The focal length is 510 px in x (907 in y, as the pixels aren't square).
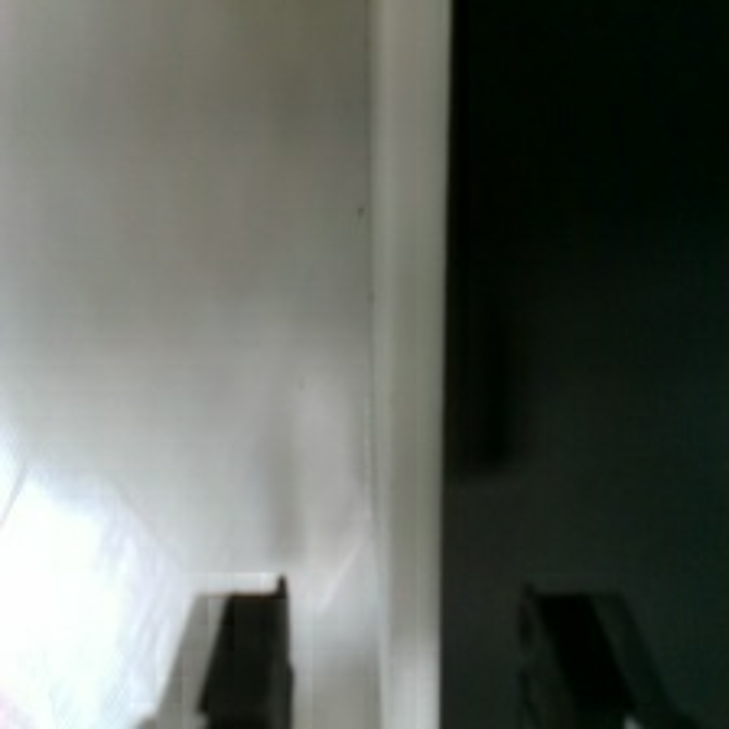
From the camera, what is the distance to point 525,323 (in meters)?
0.08

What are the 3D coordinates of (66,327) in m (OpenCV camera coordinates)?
(-0.050, -0.003, 0.084)

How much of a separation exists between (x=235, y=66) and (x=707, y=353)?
92 millimetres

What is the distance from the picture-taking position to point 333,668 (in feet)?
0.34

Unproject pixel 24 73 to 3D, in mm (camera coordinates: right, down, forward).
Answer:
(-51, -24, 75)

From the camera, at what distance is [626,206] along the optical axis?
9.3cm

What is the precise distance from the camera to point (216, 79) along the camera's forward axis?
79 millimetres

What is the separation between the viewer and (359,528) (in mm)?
94

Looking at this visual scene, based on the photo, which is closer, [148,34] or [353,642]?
[148,34]

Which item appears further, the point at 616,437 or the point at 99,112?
the point at 616,437

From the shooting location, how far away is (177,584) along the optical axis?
9.4cm

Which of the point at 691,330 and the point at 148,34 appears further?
the point at 691,330

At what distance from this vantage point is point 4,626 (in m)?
0.09

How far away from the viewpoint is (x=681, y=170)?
3.63 inches

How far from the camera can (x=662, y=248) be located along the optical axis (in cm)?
9.5

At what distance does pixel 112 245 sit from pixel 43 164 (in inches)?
0.45

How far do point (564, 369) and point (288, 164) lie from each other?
5.0 centimetres

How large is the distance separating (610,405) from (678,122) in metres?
0.03

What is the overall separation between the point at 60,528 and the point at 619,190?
104mm

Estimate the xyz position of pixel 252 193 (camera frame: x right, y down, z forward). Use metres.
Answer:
(-0.019, -0.015, 0.083)
